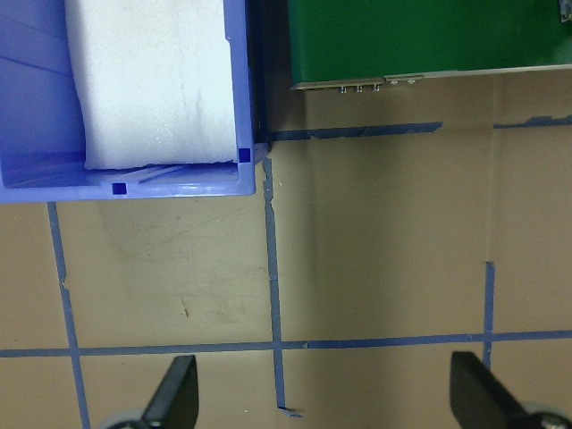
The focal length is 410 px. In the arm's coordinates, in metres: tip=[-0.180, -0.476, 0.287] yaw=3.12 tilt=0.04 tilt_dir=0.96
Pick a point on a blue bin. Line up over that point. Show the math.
Blue bin: at (42, 136)
Going straight down, the gripper lands at: (307, 229)
Gap right in the image ≈ -0.229 m
Gap up in the image ≈ 0.100 m
Image right, in the arm's axes = (cos(yaw), sin(yaw)) = (cos(3.12), sin(3.12)) = (-1.000, 0.022)
Image up, in the arm's axes = (-sin(yaw), cos(yaw)) = (-0.022, -1.000)
Move = gap right × image right + gap up × image up = -0.229 × (-1.000, 0.022) + 0.100 × (-0.022, -1.000) = (0.227, -0.105) m
Target = tip + move = (-0.180, -0.476) + (0.227, -0.105) = (0.047, -0.581) m
Length of the move = √(0.227² + (-0.105)²) = 0.250 m
Lined up before the move (within 0.02 m)? 0.250 ≥ 0.02, so no
